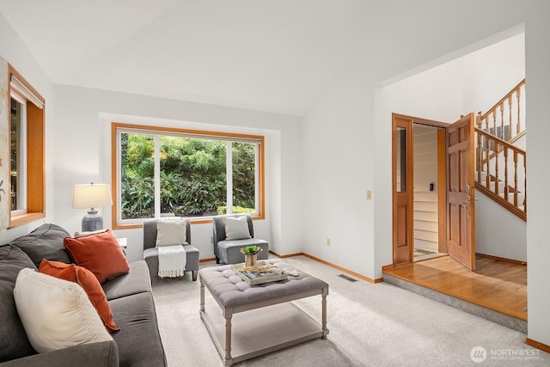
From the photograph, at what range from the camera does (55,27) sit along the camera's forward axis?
7.82 ft

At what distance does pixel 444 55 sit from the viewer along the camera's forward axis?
9.22ft

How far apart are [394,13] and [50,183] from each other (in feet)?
14.3

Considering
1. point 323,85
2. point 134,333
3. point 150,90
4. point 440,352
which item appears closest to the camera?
point 134,333

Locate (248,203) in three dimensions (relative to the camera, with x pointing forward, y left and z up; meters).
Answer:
(5.23, 0.48, -0.36)

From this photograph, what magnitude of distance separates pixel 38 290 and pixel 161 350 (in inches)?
24.1

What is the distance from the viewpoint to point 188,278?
12.5 feet

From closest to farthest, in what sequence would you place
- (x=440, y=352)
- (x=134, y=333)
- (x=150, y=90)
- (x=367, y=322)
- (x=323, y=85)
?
(x=134, y=333), (x=440, y=352), (x=367, y=322), (x=150, y=90), (x=323, y=85)

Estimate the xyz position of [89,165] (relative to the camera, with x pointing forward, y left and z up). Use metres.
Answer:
(3.55, 2.29, 0.22)

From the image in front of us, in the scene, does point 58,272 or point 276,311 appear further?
point 276,311

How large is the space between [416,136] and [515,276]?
9.47 ft

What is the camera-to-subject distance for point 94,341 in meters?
1.14

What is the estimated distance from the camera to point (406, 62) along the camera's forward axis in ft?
10.4

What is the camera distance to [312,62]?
13.2 feet

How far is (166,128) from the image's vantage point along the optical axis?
4.41 metres

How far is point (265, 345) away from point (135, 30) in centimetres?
323

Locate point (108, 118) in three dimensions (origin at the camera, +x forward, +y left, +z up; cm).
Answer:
(388, 225, 88)

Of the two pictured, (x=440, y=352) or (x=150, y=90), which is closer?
(x=440, y=352)

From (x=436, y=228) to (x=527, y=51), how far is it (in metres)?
3.43

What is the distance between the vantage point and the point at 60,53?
9.19ft

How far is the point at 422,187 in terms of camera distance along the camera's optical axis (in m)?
5.36

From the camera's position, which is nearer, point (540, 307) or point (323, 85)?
point (540, 307)

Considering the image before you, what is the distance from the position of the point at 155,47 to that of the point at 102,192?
1735 mm
